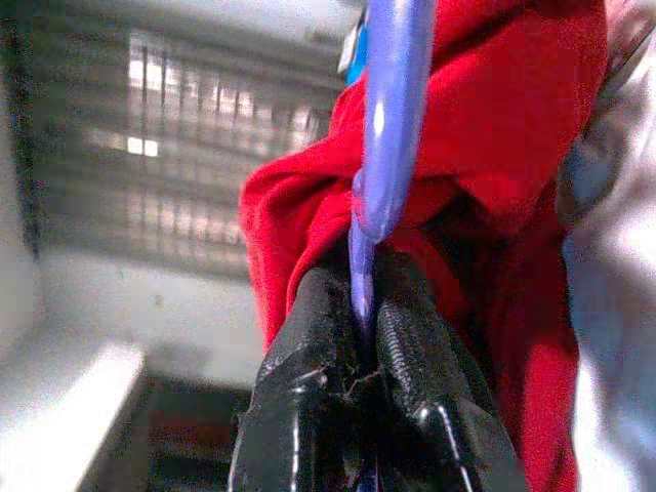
Q1. So how far away from us is the spot at pixel (408, 345) in this picture?
A1. 0.063 meters

Q2. How far is it from the spot at pixel (299, 325) over to the spot at pixel (400, 263)?
A2. 0.025 meters

Q3. So how far away from us is the spot at pixel (299, 325) in this picture?
A3. 0.066 meters

